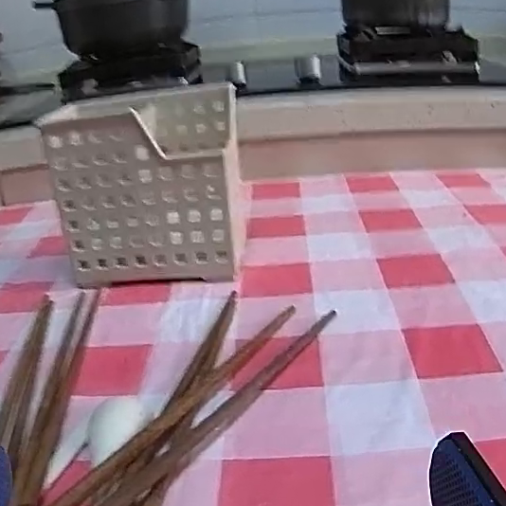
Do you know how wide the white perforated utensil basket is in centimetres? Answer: about 14.8 centimeters
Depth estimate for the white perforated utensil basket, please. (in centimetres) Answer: about 44.2 centimeters
